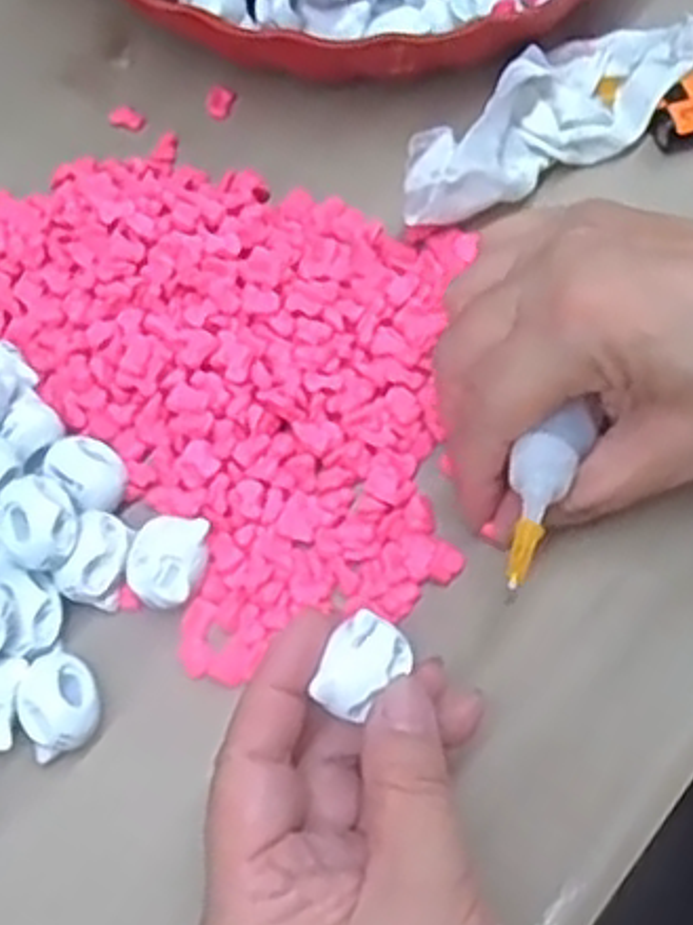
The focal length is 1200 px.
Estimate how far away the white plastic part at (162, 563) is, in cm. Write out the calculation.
Edge pixels: (167, 515), (167, 611)
True span ≈ 2.7 cm
Span in the image = 611 - 515 = 96 px
Distance = focal length · true span / span in the image = 1200 · 2.7 / 96 = 33.8 cm
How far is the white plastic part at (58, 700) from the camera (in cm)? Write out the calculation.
Edge pixels: (37, 658), (79, 750)
True span ≈ 2.7 cm
Span in the image = √((79 - 37)² + (750 - 658)²) = 101 px
Distance = focal length · true span / span in the image = 1200 · 2.7 / 101 = 32.1 cm
